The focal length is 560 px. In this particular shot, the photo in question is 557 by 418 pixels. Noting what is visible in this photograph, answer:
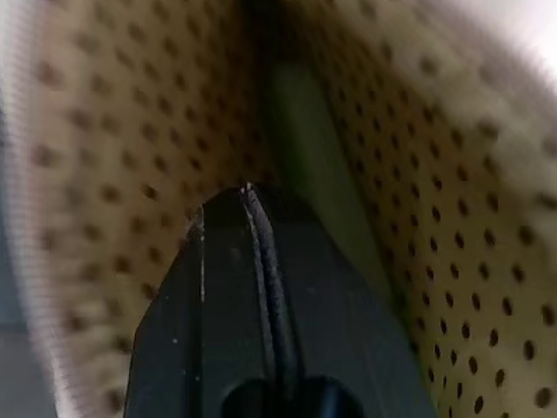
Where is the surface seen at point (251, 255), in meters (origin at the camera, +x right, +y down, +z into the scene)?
(-0.003, 0.006, 0.070)

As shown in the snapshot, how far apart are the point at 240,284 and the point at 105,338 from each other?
0.023 m

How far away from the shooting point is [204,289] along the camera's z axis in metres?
0.066

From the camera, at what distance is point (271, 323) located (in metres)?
0.065

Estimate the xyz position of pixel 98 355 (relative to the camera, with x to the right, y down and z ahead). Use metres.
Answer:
(-0.024, 0.020, 0.075)

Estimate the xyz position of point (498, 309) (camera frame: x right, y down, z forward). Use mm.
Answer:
(32, 14, 86)

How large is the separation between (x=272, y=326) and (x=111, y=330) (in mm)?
25

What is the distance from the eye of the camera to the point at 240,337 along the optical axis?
61 millimetres

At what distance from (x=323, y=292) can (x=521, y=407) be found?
0.125 feet

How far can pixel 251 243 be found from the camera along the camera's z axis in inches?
2.82

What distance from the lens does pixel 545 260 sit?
0.074 meters

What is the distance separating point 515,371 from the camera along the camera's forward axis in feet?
0.275

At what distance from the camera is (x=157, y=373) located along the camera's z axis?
60mm

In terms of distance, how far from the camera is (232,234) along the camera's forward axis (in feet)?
0.237

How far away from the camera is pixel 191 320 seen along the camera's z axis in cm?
6.4
